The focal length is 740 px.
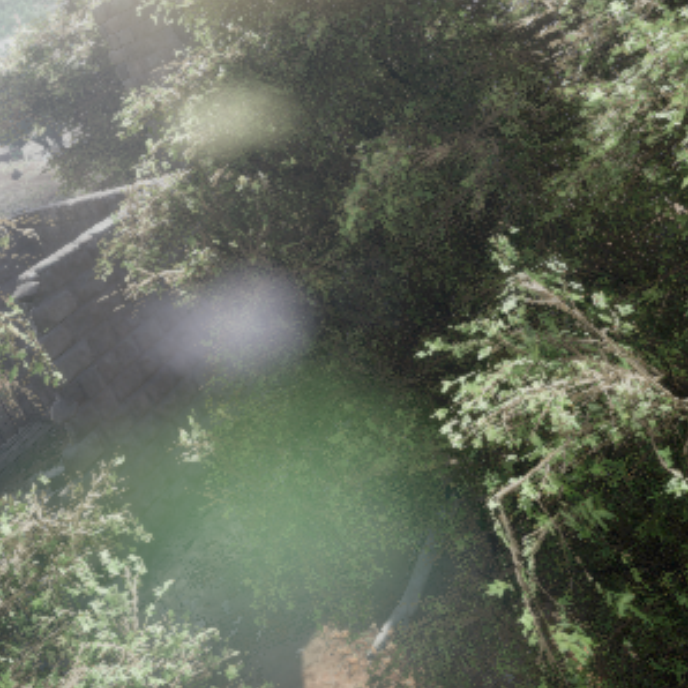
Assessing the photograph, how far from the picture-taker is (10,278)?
15.5 metres

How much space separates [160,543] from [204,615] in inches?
71.4

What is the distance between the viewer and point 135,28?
17.4 meters

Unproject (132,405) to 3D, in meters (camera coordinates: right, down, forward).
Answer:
(-3.31, 0.94, 11.50)

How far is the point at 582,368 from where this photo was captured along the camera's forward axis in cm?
233

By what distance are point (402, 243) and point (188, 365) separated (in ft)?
22.3

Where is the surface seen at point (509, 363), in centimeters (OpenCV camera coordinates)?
(56, 5, 277)

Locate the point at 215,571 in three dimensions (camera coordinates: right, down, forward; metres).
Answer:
(-1.87, 3.15, 11.04)

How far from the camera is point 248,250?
628 cm

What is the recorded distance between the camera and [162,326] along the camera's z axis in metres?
12.0

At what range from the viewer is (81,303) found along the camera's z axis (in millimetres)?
10661

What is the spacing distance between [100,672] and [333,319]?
441cm

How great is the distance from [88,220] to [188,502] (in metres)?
5.96

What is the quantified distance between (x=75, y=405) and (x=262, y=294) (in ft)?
19.3

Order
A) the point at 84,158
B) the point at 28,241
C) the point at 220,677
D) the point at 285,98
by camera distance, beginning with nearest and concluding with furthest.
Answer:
1. the point at 285,98
2. the point at 220,677
3. the point at 28,241
4. the point at 84,158

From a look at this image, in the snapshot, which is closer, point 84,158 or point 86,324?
point 86,324

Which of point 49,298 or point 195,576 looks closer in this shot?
point 49,298

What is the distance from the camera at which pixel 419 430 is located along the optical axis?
579 cm

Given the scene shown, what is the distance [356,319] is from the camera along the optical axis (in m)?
7.51

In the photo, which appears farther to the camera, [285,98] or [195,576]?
[195,576]

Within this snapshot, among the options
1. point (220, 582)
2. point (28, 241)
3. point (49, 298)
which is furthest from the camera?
point (28, 241)

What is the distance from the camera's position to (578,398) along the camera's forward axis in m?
2.69

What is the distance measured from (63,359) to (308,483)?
20.9 ft
